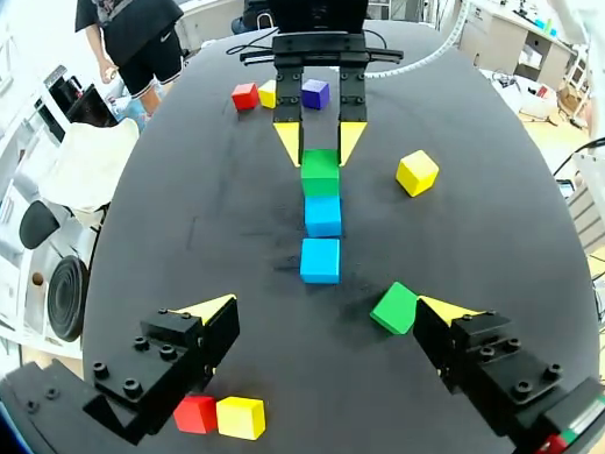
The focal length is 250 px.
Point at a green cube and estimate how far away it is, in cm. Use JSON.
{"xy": [392, 312], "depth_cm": 16.4}
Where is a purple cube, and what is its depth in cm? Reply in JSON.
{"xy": [315, 91], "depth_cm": 30.0}
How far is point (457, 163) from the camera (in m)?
0.266
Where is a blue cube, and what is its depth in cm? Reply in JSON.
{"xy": [320, 254], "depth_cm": 19.1}
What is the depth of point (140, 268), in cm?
22.0
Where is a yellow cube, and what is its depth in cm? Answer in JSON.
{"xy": [419, 170], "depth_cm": 22.4}
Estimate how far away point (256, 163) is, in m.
0.283
